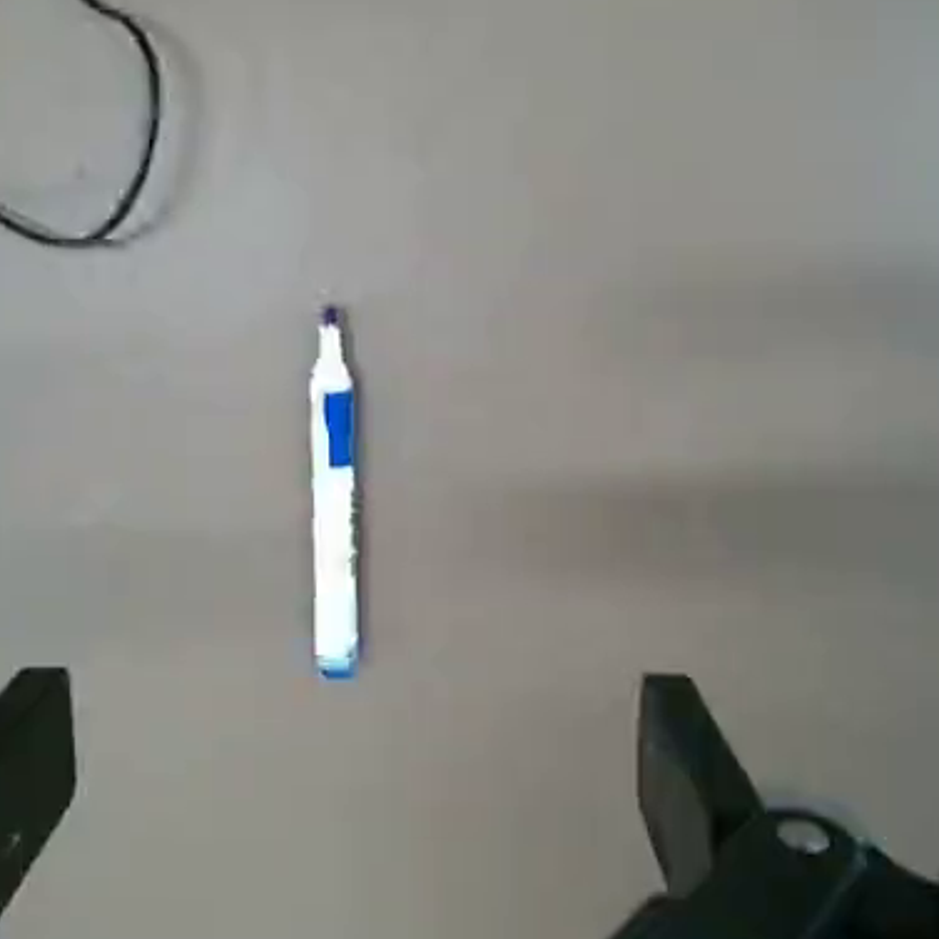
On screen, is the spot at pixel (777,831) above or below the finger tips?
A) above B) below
B)
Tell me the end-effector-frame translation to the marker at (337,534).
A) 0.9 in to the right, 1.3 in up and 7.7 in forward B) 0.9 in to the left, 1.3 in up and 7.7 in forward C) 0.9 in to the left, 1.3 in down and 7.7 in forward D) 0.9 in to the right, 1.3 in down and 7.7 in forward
C)
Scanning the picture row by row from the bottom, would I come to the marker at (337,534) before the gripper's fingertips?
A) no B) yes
A)
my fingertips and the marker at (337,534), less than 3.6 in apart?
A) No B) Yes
A)
